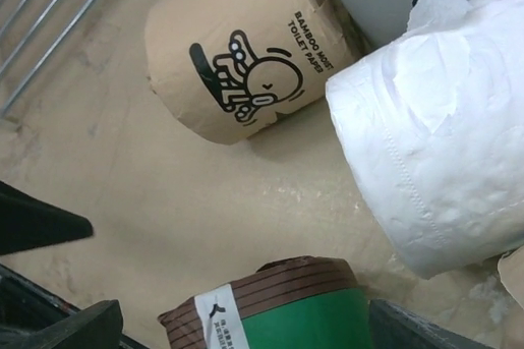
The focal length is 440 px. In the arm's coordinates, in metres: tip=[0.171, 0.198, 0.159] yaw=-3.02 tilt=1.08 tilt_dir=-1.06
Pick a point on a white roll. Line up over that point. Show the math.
White roll: at (502, 114)
Going straight down, the gripper lands at: (336, 300)
Error right in the image ~ 0.079 m
Error up in the image ~ 0.063 m
Image right, in the arm's axes = (cos(yaw), sin(yaw)) = (cos(-3.02), sin(-3.02)) = (-0.993, -0.121)
Image up, in the arm's axes = (-sin(yaw), cos(yaw)) = (0.121, -0.993)
Move = error right * image right + error up * image up = 0.079 * (-0.993, -0.121) + 0.063 * (0.121, -0.993) = (-0.071, -0.072) m
Goal = tip + move = (0.171, 0.198) + (-0.071, -0.072) = (0.100, 0.126) m
Length of the move = sqrt((-0.071)**2 + (-0.072)**2) = 0.101 m
Lined up already (within 0.02 m)? 0.101 >= 0.02, so no
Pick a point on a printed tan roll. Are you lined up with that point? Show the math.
Printed tan roll: at (247, 42)
Going straight down, the gripper lands at: (336, 300)
Error right in the image ~ -0.039 m
Error up in the image ~ 0.142 m
Image right, in the arm's axes = (cos(yaw), sin(yaw)) = (cos(-3.02), sin(-3.02)) = (-0.993, -0.121)
Image up, in the arm's axes = (-sin(yaw), cos(yaw)) = (0.121, -0.993)
Move = error right * image right + error up * image up = -0.039 * (-0.993, -0.121) + 0.142 * (0.121, -0.993) = (0.056, -0.136) m
Goal = tip + move = (0.171, 0.198) + (0.056, -0.136) = (0.227, 0.062) m
Length of the move = sqrt(0.056**2 + (-0.136)**2) = 0.147 m
Lined up (within 0.02 m)? 0.147 >= 0.02, so no
